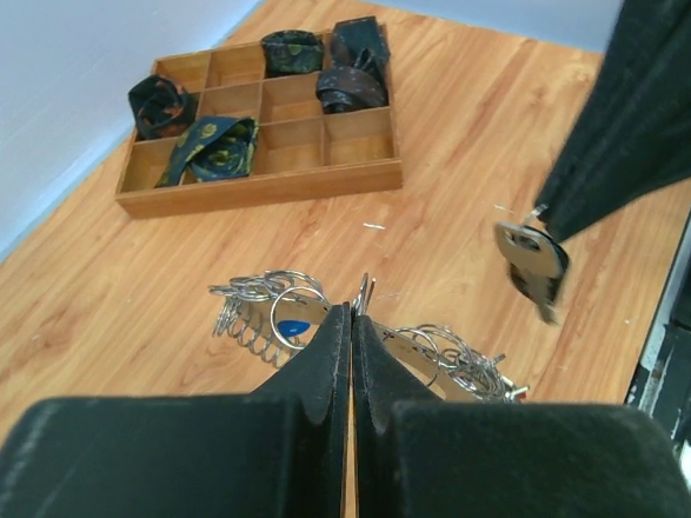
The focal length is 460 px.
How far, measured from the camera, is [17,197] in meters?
0.61

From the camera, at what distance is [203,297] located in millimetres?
523

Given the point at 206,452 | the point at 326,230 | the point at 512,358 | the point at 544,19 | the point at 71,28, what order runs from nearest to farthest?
the point at 206,452, the point at 512,358, the point at 326,230, the point at 71,28, the point at 544,19

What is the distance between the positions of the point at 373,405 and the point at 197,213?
55.2 centimetres

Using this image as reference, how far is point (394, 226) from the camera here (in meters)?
0.53

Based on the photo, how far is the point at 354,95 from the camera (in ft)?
1.78

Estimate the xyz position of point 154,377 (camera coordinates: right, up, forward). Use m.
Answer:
(-0.200, -0.124, 0.483)

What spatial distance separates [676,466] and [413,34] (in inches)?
29.68

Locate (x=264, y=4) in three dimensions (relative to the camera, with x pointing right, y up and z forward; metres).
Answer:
(-0.141, 0.444, 0.800)

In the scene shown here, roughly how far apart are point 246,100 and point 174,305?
0.29m

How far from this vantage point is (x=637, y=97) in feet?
0.35

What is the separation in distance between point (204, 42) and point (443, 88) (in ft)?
1.36

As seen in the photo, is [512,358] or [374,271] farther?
[374,271]

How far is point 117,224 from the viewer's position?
0.60 meters

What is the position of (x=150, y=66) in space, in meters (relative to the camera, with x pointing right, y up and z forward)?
(-0.297, 0.292, 0.700)

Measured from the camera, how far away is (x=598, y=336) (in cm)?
42.9

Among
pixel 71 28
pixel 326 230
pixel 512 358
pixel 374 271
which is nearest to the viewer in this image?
pixel 512 358

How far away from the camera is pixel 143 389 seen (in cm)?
47.9

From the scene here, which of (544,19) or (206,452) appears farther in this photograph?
(544,19)

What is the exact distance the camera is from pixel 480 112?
1.945ft

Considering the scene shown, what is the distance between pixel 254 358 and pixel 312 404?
419 mm

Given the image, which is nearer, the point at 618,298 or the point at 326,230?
the point at 618,298

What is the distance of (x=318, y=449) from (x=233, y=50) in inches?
28.45
